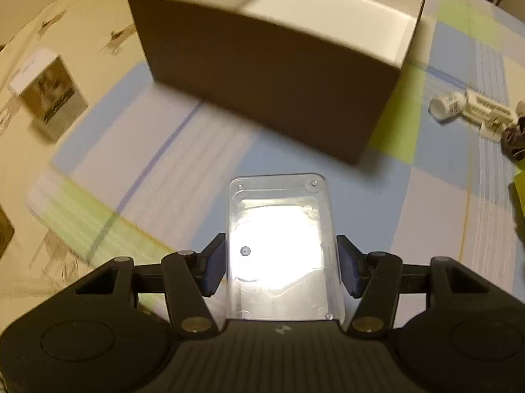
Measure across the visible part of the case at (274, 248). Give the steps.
Real size ≈ 4.7 cm
Opposite edges: (227, 248), (336, 248)
Size in the image = 336 - 227 = 109 px
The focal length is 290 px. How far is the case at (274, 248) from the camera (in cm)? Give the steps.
Distance = focal length · real size / size in the image = 290 · 4.7 / 109 = 12.5 cm
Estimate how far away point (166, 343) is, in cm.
5.1
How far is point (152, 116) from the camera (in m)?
0.273
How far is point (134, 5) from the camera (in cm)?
20.9
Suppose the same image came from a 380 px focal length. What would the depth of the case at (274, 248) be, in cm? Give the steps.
Distance = focal length · real size / size in the image = 380 · 4.7 / 109 = 16.4 cm
